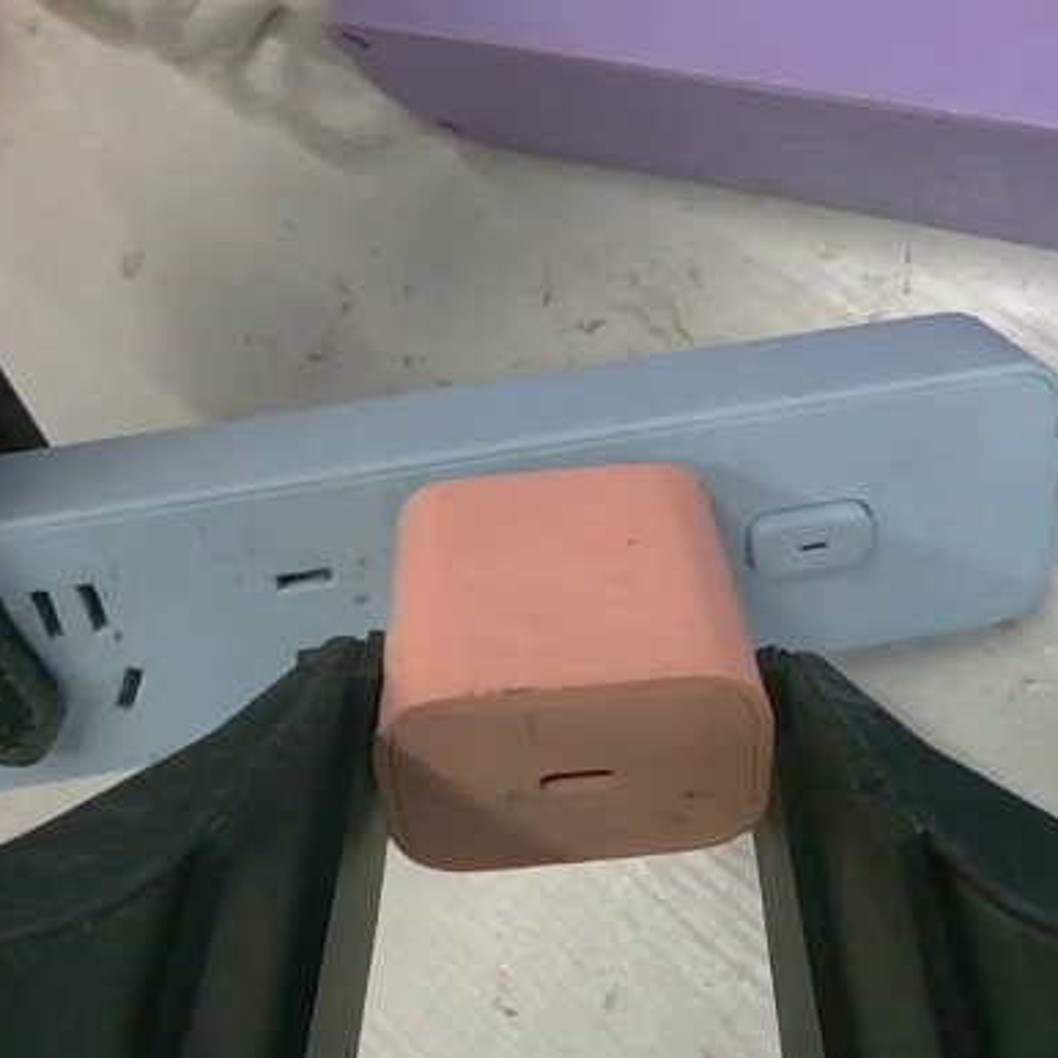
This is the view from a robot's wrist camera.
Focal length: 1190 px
With image x growing to the right, if the target is the lilac strip at 872,58 and the gripper is at the salmon-pink plug at 566,664, is the error (target x minus gripper x) positive or negative?
positive
Picture this frame reflected across its vertical center line. On which side of the slim light-blue power strip at 239,527, right or left, does the lilac strip at 872,58 land?
left
Suppose the slim light-blue power strip at 239,527 is moved to where the salmon-pink plug at 566,664 now sits. Which way does it go in the image, left or right?
right
